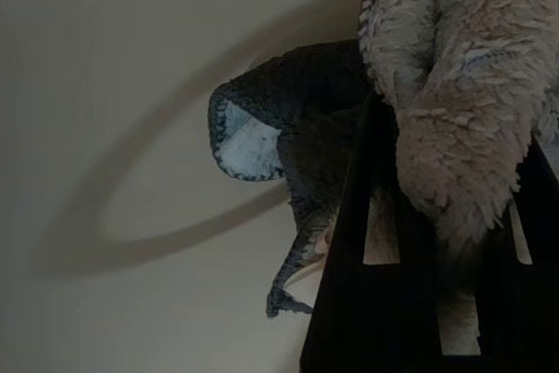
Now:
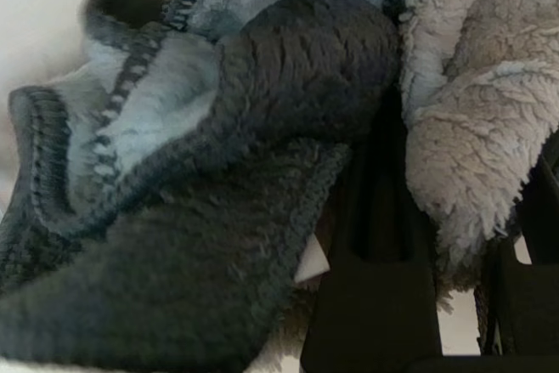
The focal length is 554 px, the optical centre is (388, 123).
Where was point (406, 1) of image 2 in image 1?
moved
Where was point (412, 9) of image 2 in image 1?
moved
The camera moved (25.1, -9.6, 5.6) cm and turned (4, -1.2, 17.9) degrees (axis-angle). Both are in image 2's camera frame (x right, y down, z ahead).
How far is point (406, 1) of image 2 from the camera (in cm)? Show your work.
In image 1: it moved, so can't triangulate
Depth by eye ≈ 10.7 cm
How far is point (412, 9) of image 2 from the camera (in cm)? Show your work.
In image 1: it moved, so can't triangulate
Depth by eye ≈ 10.8 cm
